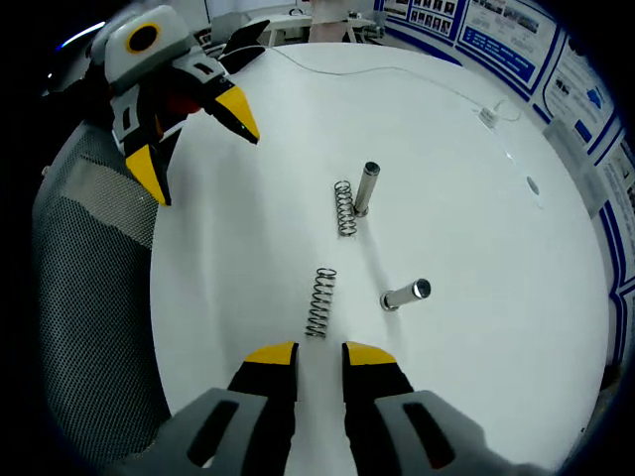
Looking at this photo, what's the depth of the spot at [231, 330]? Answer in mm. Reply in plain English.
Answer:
Maybe 148 mm.
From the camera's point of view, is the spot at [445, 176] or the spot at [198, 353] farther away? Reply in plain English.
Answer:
I'd go with the spot at [445, 176].
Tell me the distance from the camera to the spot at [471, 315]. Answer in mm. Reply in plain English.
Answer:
The depth is 152 mm.
